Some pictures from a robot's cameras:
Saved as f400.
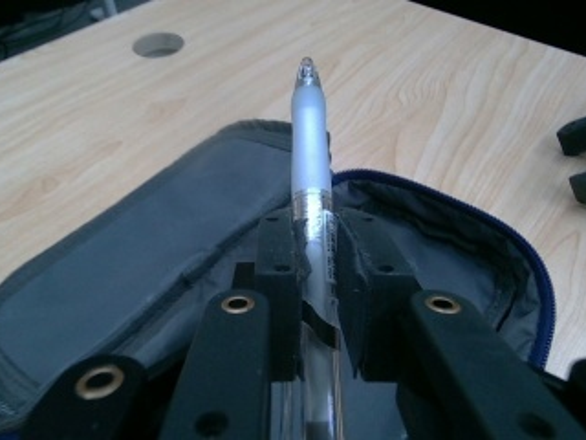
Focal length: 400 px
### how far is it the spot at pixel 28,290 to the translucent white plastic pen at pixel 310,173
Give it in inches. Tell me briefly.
Just about 6.6 inches.

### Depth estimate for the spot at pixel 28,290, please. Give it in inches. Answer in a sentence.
The depth is 7.8 inches.

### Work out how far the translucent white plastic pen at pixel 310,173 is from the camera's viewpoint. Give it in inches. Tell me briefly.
Somewhere near 4.8 inches.

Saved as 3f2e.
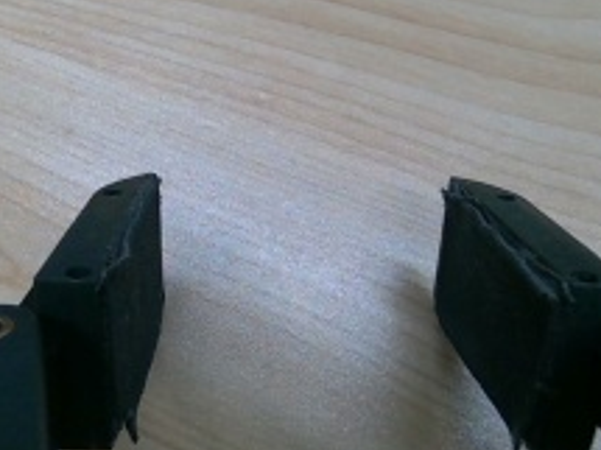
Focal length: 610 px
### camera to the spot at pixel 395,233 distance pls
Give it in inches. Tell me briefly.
4.7 inches or so.

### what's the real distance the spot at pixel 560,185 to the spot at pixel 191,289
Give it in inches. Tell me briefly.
3.0 inches or so.

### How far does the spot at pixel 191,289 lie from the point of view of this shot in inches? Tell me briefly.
Around 4.3 inches.

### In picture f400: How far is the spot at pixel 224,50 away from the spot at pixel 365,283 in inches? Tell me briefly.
Around 14.2 inches, point to point.

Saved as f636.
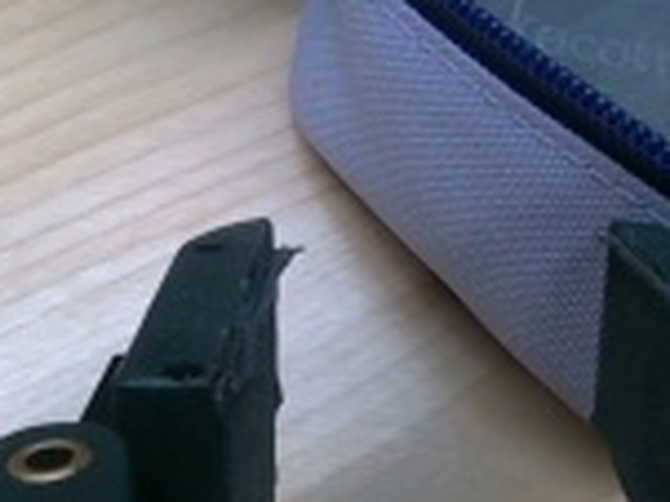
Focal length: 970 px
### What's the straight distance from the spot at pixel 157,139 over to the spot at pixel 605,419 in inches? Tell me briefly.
3.5 inches

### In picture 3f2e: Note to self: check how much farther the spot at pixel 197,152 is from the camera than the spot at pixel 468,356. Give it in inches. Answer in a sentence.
The gap is 1.4 inches.

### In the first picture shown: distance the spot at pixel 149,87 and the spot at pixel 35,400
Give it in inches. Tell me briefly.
Around 10.7 inches.

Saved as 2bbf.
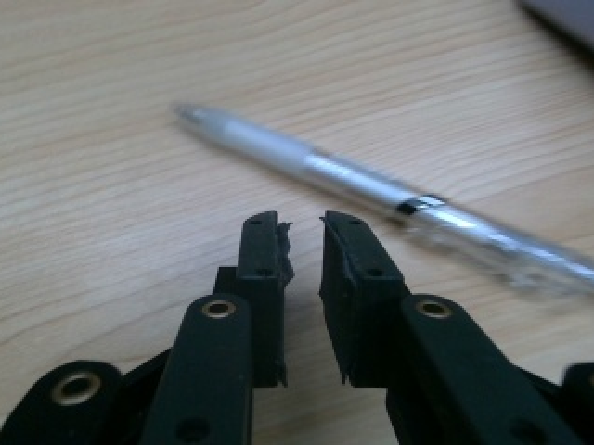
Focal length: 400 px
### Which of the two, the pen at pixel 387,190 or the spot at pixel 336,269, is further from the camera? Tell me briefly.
The pen at pixel 387,190, I'd say.

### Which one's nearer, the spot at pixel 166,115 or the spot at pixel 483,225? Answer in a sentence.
That would be the spot at pixel 483,225.

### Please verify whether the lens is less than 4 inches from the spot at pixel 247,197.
no

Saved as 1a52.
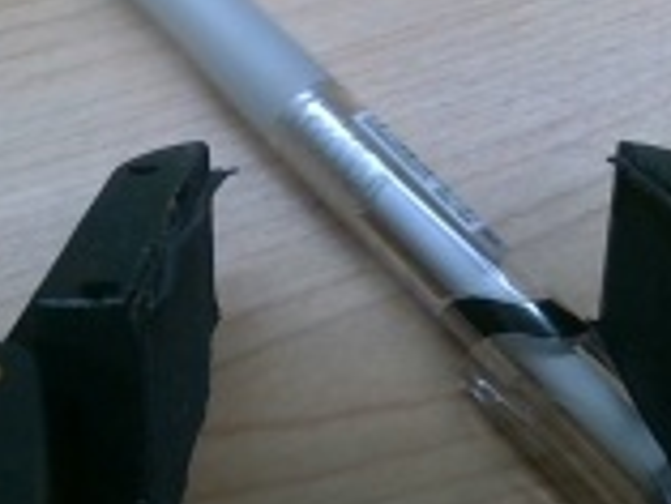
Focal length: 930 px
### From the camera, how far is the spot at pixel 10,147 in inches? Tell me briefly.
Estimated at 4.9 inches.

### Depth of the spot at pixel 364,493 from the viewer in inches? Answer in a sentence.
It's 4.4 inches away.

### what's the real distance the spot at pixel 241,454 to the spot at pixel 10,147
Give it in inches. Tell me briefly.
approx 2.0 inches

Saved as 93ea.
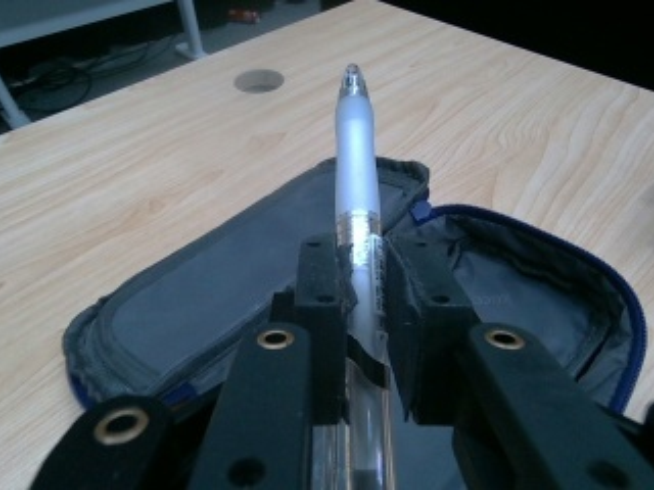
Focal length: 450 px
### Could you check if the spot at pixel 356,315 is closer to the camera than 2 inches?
no

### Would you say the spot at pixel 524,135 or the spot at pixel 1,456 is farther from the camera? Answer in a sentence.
The spot at pixel 524,135, it's more distant.

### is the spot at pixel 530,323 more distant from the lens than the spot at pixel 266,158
no

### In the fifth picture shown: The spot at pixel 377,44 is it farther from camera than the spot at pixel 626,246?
yes

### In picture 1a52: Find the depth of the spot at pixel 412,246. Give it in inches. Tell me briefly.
4.5 inches.

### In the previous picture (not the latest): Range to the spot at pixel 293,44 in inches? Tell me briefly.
4.8 inches from the camera.

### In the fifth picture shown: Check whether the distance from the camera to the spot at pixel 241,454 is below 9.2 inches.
yes

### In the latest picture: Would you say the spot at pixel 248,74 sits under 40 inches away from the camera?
yes

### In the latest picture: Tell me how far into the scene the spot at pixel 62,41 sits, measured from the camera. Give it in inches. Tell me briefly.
About 73.4 inches.

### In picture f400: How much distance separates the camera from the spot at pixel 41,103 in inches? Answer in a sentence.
It's roughly 12.8 inches from the lens.

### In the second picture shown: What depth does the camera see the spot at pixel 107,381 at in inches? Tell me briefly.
2.6 inches, roughly.

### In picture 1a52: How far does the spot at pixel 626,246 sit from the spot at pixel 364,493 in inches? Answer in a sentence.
I get 1.7 inches.

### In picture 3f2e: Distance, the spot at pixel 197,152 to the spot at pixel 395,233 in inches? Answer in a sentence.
The distance is about 1.7 inches.

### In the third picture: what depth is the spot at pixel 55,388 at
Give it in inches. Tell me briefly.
Approximately 5.3 inches.

